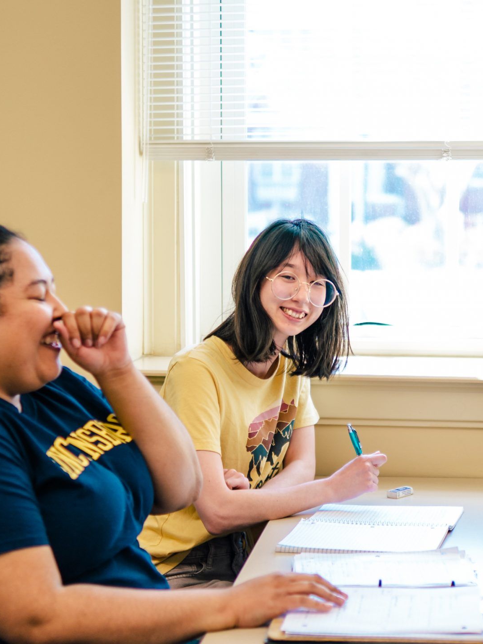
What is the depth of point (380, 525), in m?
1.77
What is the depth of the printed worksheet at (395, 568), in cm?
146.3
